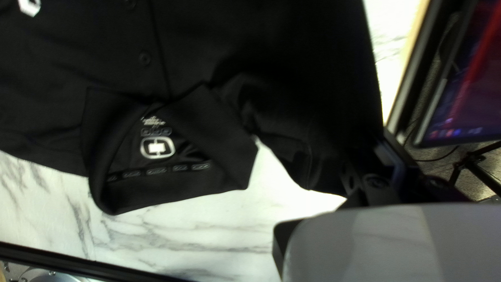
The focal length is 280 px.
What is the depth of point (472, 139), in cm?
28.2
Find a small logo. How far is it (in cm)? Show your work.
Location: (157, 146)
Edge pixels: (140, 148), (174, 146)
Size in pixels = √((174 − 140)² + (148 − 146)²) = 34 px
Real size ≈ 3.8 cm
Distance = focal length × real size / size in pixels = 280 × 3.8 / 34 = 31.3 cm
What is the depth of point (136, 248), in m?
0.38
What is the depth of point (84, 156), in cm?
31.4
